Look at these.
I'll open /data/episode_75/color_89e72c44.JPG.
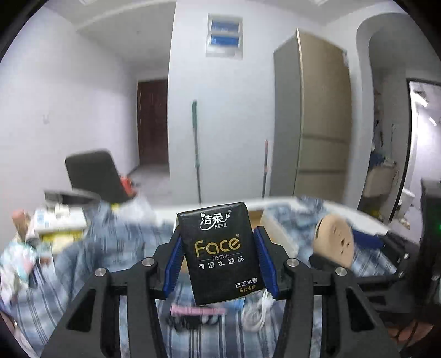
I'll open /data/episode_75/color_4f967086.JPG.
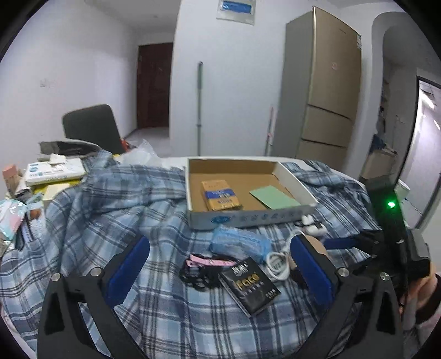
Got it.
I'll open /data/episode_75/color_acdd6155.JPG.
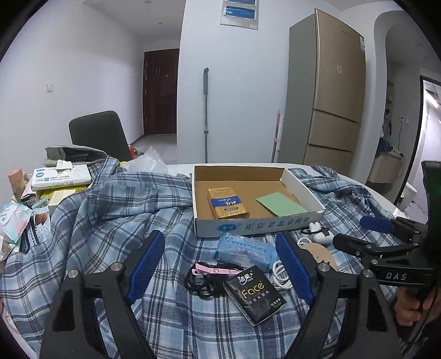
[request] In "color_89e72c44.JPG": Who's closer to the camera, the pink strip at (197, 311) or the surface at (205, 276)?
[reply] Of the pink strip at (197, 311) and the surface at (205, 276), the lower depth value goes to the surface at (205, 276).
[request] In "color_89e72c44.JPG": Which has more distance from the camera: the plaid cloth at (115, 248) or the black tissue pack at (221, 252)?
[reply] Between the black tissue pack at (221, 252) and the plaid cloth at (115, 248), the more distant from the lens is the plaid cloth.
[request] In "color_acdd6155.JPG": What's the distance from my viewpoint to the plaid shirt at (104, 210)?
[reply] The z-distance from the camera to the plaid shirt at (104, 210) is 24.1 cm.
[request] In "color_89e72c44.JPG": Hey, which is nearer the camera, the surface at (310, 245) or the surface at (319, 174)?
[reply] Of the surface at (310, 245) and the surface at (319, 174), the shallower in depth is the surface at (310, 245).
